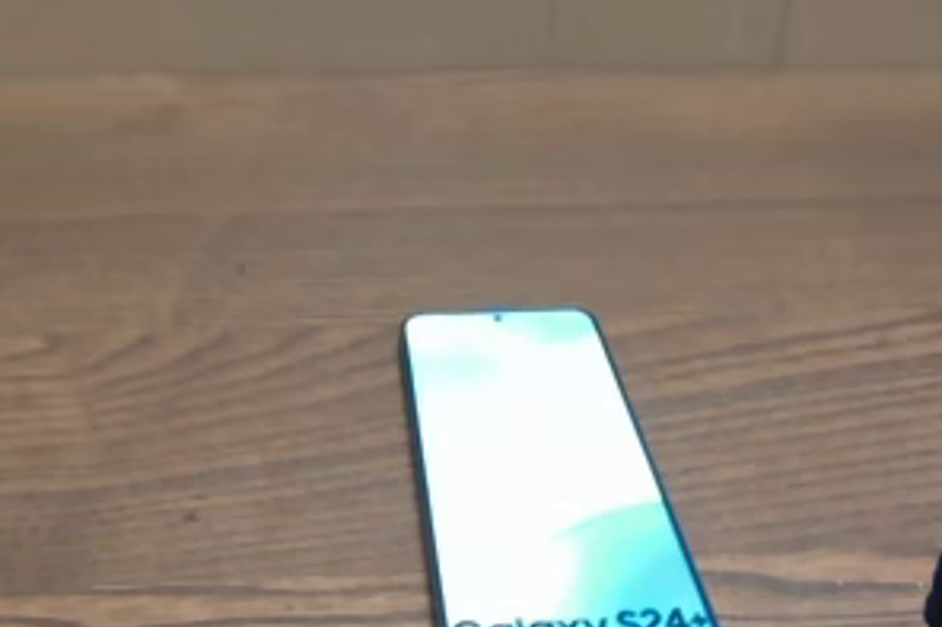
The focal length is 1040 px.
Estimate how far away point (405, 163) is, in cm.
52.3
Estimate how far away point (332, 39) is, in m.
0.60
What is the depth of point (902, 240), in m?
0.47
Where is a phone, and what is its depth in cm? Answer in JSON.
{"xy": [571, 599], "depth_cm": 28.9}
